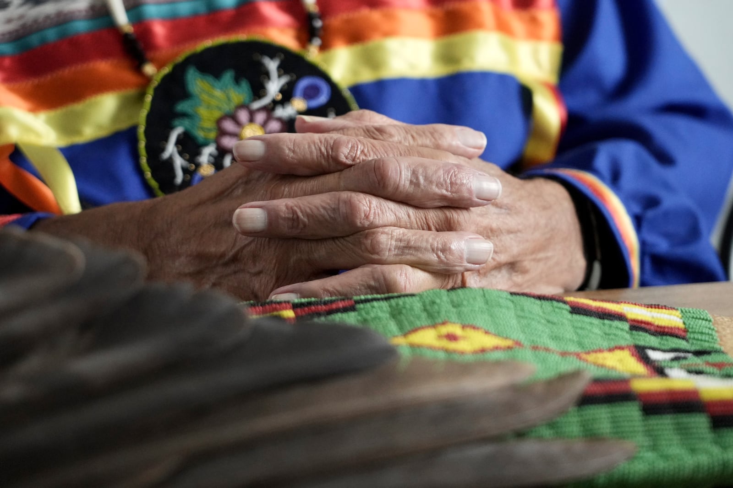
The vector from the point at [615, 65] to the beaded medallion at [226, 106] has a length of 20.4 centimeters.
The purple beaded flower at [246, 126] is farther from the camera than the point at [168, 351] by 18.6 centimeters.
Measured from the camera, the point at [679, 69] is 44.0 centimeters away.
